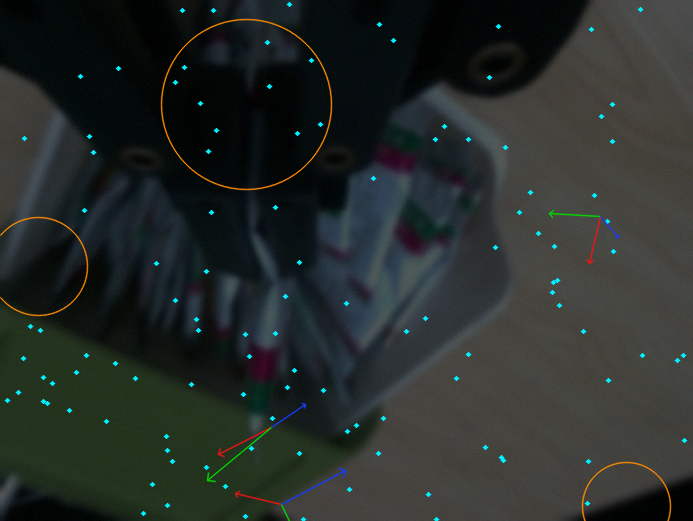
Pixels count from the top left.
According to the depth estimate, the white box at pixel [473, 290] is 0.168 m from the camera.
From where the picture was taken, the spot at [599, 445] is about 0.405 m away.
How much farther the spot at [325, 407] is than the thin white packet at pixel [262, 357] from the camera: 0.067 m.
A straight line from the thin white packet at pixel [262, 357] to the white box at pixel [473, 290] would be 0.075 m long.
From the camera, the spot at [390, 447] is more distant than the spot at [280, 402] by 0.196 m.
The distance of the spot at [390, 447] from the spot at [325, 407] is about 0.240 m.
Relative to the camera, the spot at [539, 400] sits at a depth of 0.370 m.
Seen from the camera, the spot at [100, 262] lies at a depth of 0.176 m.
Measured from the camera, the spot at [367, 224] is 0.170 m away.
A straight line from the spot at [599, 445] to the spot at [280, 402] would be 0.306 m long.
